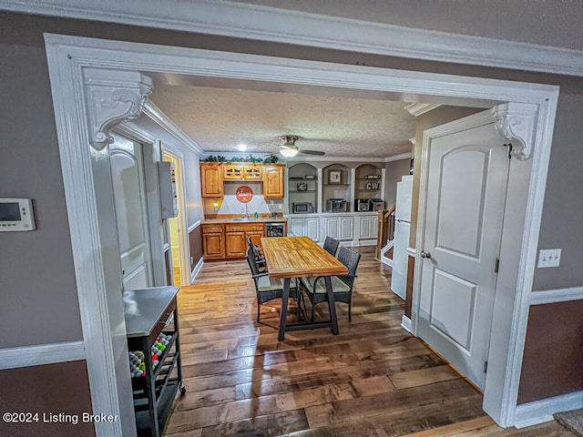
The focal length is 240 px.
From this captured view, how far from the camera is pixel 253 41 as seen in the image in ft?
3.29

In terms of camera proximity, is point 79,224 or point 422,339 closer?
point 79,224

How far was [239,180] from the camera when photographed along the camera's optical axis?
5570 mm

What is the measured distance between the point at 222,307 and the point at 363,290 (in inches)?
81.7

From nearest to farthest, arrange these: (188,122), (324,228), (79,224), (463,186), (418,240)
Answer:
(79,224), (463,186), (418,240), (188,122), (324,228)

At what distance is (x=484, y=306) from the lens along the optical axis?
1.75 meters

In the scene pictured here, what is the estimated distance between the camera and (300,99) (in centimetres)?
212

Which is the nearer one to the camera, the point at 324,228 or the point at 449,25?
the point at 449,25

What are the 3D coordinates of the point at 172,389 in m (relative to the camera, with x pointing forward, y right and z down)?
(1.68, -0.85, 1.22)

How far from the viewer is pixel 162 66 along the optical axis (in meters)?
0.93

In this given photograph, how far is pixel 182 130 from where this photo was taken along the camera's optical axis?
3.29 m

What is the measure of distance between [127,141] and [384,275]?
13.6ft

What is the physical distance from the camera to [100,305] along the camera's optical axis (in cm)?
99

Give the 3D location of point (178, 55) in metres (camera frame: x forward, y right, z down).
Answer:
(0.94, -0.45, -0.65)

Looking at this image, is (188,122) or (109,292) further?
(188,122)

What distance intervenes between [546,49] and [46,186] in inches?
95.0

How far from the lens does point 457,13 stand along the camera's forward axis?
3.23 ft

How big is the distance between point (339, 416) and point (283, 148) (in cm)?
310

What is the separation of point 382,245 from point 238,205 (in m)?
3.49

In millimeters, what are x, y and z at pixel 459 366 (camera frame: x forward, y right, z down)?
(2004, 1431, 1260)

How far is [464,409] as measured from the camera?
1673 millimetres

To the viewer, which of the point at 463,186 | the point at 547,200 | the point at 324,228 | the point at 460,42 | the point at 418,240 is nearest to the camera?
the point at 460,42

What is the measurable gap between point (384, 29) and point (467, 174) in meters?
1.34
